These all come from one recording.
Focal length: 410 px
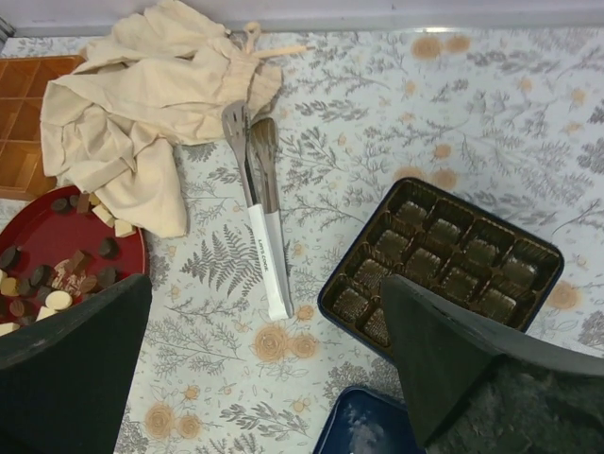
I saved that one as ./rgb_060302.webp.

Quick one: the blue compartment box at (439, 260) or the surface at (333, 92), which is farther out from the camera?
the surface at (333, 92)

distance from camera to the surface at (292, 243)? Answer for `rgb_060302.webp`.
approximately 52.9 cm

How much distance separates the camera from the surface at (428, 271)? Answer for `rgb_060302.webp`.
approximately 47.8 cm

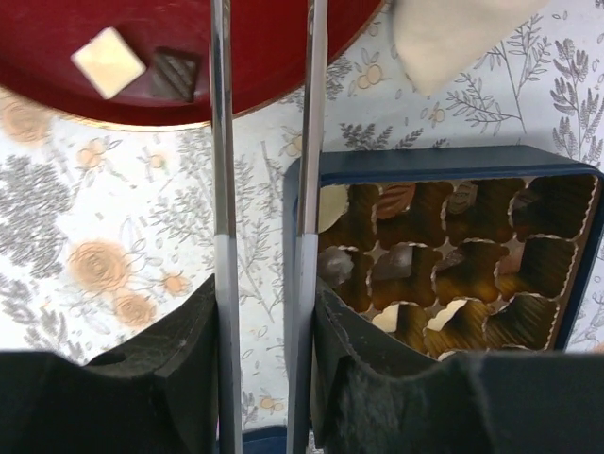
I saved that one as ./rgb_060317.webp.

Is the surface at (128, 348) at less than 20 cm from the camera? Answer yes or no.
yes

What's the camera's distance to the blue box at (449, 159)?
approximately 24.8 cm

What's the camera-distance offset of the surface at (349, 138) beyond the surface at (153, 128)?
approximately 4.9 cm

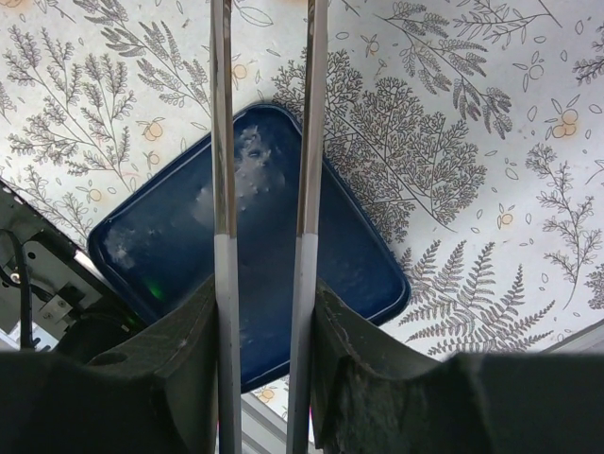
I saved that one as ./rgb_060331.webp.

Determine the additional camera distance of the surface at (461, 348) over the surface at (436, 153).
approximately 6.4 cm

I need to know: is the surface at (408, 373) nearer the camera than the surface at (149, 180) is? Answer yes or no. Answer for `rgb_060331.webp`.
yes

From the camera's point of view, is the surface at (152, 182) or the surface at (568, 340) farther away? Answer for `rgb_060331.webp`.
the surface at (568, 340)

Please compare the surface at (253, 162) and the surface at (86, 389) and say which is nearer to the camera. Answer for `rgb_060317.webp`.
the surface at (86, 389)

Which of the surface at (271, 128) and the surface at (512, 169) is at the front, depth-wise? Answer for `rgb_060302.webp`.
the surface at (512, 169)

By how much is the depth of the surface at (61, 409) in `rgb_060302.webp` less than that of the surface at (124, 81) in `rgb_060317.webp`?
13.2 cm

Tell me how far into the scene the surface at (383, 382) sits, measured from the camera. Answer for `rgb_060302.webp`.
approximately 45.4 cm

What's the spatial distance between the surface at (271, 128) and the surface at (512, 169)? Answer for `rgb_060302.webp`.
approximately 31.1 cm

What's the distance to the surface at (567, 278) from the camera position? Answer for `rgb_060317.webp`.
approximately 27.3 cm

